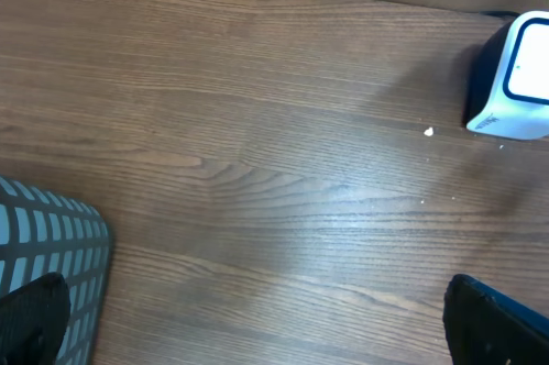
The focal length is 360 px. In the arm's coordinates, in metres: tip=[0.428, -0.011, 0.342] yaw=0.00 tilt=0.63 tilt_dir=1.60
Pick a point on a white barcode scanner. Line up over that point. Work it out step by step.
White barcode scanner: at (531, 63)
Going straight down, the gripper lands at: (256, 244)
Gap right in the image ~ 0.295 m
Gap up in the image ~ 0.194 m
Image right, in the arm's axes = (cos(yaw), sin(yaw)) = (cos(0.00), sin(0.00)) = (1.000, 0.000)
Image up, in the arm's axes = (-sin(yaw), cos(yaw)) = (0.000, 1.000)
Move = gap right * image right + gap up * image up = 0.295 * (1.000, 0.000) + 0.194 * (0.000, 1.000) = (0.295, 0.194) m
Goal = tip + move = (0.428, -0.011) + (0.295, 0.194) = (0.723, 0.183) m
Length of the move = sqrt(0.295**2 + 0.194**2) = 0.353 m
Lined up before the move (within 0.02 m)? 0.353 >= 0.02, so no
